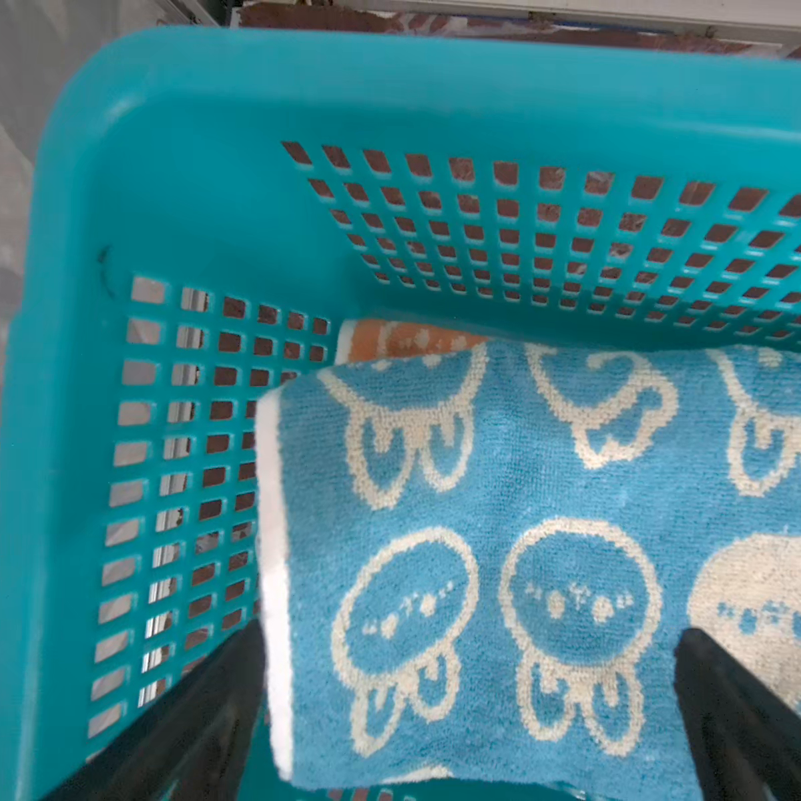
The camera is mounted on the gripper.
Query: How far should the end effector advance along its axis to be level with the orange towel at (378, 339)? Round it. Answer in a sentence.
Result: The orange towel at (378, 339) lies ahead of the gripper tips, along the gripper axis, by 0.11 m.
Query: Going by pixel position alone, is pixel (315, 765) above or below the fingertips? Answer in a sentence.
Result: In the image, pixel (315, 765) is below the fingertips.
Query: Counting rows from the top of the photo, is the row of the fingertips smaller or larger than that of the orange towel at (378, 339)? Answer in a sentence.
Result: The row number is larger for the fingertips.
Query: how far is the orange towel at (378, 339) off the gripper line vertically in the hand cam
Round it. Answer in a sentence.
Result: The up/down move of the end effector in its own frame that lines it up with the orange towel at (378, 339) is 0.03 m up.
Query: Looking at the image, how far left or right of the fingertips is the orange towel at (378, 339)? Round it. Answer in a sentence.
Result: The lateral move that lines the hand up with the orange towel at (378, 339) is 0.03 m to the left.
